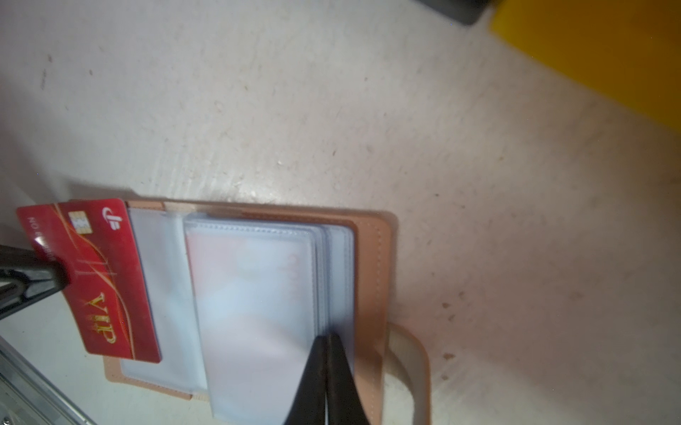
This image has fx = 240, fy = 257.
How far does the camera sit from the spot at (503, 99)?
68 mm

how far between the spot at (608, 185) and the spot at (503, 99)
37 mm

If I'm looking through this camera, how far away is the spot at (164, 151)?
102 mm

